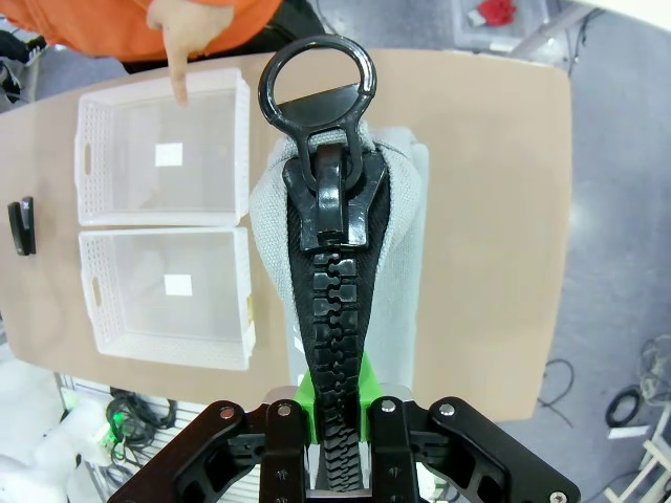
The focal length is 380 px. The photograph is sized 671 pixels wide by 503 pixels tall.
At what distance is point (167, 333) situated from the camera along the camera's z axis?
0.616 meters

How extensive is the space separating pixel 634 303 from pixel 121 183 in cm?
195.4

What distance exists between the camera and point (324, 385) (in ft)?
0.361

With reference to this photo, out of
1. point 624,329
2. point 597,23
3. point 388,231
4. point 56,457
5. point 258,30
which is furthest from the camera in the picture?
point 624,329

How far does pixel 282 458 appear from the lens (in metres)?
0.084

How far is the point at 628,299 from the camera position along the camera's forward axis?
137.7cm

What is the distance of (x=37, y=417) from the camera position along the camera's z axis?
0.808m

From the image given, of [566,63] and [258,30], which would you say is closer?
[258,30]

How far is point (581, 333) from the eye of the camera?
4.680ft

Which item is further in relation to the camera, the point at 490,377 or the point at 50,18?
the point at 490,377

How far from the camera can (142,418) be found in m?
0.810

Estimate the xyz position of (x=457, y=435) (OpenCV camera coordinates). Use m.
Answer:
(0.032, 0.049, 0.092)

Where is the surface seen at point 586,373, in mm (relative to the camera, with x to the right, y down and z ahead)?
(1166, 549, 1463)

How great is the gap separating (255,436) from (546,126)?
1.885 ft

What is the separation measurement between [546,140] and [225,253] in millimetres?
523

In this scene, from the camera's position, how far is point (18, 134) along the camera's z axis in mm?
567

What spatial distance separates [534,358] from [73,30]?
90.6cm

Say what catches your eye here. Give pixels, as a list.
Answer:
- pouch (397, 263)
